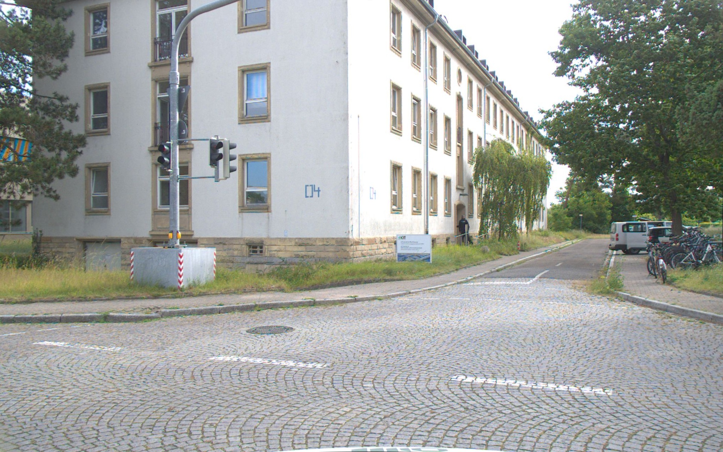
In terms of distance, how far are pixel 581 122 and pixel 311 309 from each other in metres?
19.7

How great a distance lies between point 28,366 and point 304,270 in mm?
14421

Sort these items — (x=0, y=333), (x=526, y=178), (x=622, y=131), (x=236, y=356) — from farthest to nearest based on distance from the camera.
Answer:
(x=526, y=178)
(x=622, y=131)
(x=0, y=333)
(x=236, y=356)

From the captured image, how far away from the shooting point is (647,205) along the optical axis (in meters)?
27.8

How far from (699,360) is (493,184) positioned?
33.0 meters

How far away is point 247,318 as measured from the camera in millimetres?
11400

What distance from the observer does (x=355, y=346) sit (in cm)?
804

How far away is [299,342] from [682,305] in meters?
7.74

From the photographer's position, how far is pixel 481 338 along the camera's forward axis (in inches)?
334

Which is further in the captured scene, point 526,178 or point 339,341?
point 526,178

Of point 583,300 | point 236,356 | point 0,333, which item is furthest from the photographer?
point 583,300

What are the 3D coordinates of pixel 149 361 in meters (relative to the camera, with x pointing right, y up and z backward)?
(-2.63, -1.60, -7.33)

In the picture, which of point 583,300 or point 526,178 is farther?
point 526,178

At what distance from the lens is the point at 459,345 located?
810 cm

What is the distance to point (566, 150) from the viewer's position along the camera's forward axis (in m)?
27.1

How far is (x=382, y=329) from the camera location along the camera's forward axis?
9.57 m

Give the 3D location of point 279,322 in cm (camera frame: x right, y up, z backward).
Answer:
(-150, -164, -1041)

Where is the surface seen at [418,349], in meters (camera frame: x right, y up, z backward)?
(0.66, -1.55, -7.78)

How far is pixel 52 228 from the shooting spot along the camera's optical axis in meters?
29.0

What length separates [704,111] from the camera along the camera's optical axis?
12.2m

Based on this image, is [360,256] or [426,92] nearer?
[360,256]

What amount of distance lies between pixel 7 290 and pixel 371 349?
996 centimetres

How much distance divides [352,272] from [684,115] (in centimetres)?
1091
